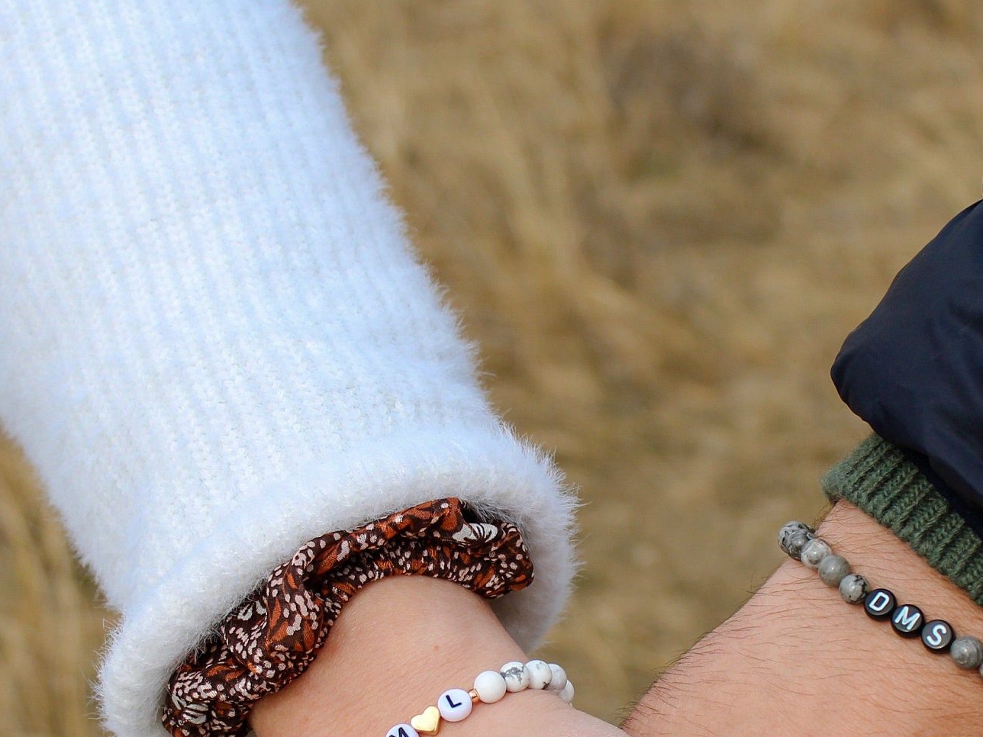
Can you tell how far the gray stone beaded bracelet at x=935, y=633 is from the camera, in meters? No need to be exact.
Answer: 0.44m
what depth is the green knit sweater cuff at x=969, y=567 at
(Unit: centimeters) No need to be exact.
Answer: 44cm
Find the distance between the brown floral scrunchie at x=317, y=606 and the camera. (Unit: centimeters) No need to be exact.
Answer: 41cm
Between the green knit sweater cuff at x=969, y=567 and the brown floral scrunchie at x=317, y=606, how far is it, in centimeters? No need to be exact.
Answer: 13cm
